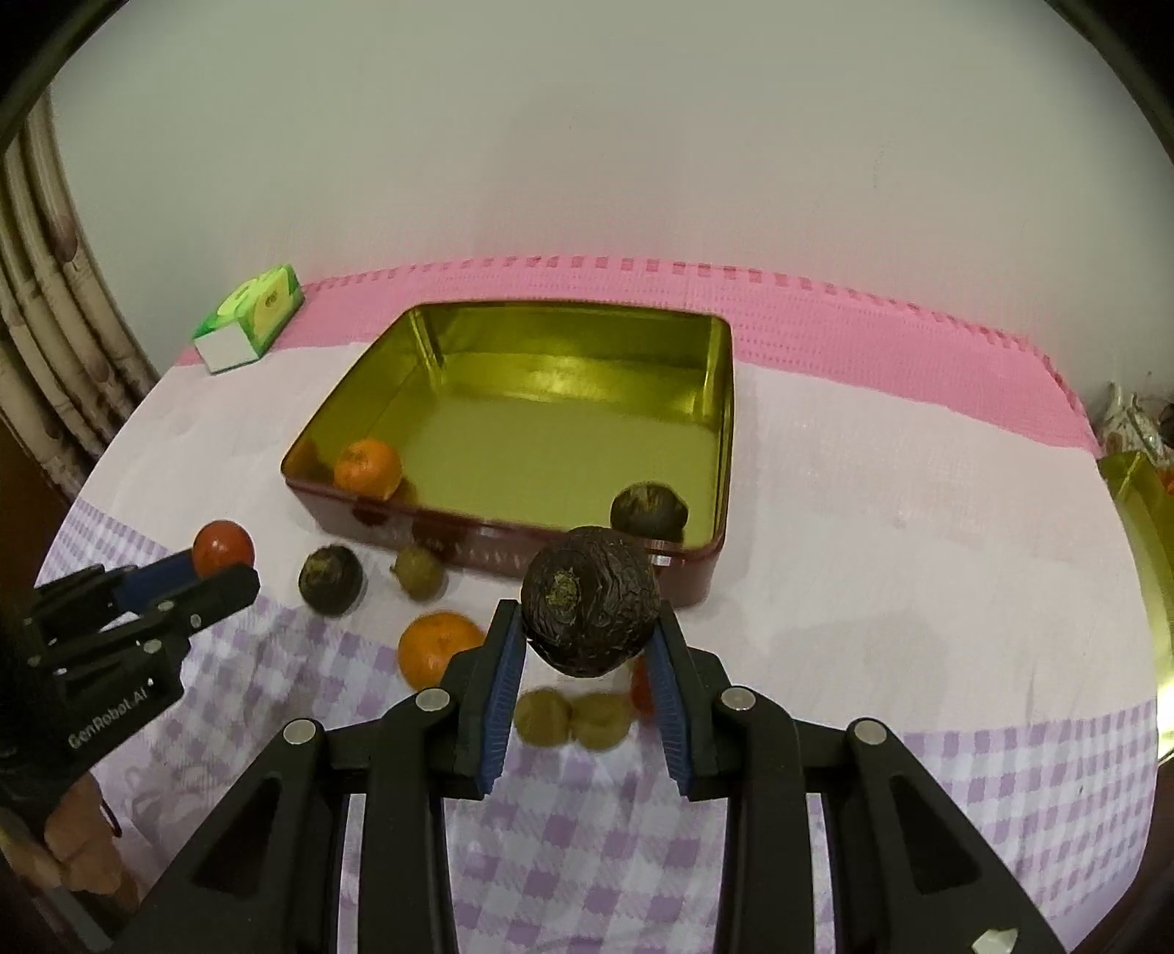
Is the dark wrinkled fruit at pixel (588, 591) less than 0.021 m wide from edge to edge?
No

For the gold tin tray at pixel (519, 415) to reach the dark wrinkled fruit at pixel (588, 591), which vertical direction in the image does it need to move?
Down

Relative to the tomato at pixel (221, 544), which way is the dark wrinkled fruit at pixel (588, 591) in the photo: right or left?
Right

